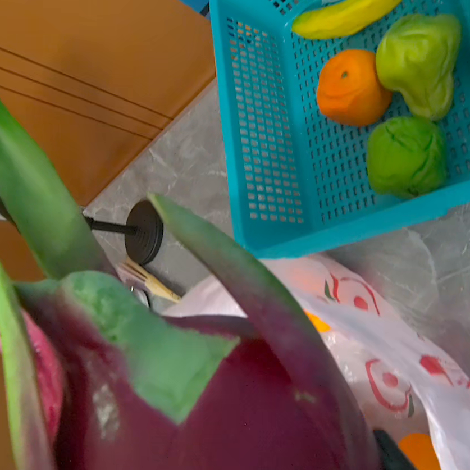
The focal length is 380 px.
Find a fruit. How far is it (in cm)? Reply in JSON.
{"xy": [350, 94], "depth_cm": 38.1}
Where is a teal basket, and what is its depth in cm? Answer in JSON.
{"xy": [309, 206], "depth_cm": 45.9}
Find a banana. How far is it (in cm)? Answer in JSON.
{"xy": [347, 17], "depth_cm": 41.4}
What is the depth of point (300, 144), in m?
0.48
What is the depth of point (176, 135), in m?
0.69
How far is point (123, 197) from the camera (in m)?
0.81
